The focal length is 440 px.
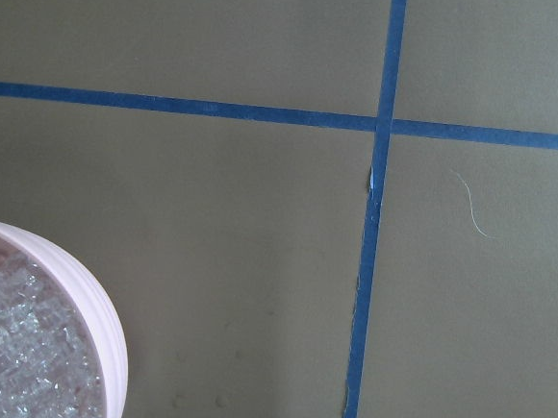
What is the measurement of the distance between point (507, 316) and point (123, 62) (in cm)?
32.3

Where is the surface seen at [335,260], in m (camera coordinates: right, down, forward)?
(0.040, 0.037, 0.312)

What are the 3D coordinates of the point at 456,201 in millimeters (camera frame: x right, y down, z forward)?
(122, -5, 304)

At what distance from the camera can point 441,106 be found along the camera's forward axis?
0.992 feet

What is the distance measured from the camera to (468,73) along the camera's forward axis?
0.300 m

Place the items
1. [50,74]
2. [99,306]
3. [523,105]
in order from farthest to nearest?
1. [50,74]
2. [523,105]
3. [99,306]

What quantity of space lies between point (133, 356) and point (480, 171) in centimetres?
27.8

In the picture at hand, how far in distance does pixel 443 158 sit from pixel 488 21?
0.317 ft

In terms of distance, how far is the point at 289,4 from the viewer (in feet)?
1.011

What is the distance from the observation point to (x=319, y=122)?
30.9 cm

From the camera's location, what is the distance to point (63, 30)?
1.056ft

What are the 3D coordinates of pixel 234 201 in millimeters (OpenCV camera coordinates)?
(-32, -5, 316)

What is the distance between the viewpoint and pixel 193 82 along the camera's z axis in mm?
315

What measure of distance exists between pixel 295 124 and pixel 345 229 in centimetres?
8.1

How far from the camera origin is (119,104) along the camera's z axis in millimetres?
320

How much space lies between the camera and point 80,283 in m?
0.245

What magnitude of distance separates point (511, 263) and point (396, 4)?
19.5 centimetres

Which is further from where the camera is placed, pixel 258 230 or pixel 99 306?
pixel 258 230

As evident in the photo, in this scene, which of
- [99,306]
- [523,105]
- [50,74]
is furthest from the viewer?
[50,74]

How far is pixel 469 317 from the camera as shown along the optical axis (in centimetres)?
30.6

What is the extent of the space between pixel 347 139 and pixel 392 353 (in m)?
0.153

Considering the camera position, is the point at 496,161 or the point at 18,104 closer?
the point at 496,161
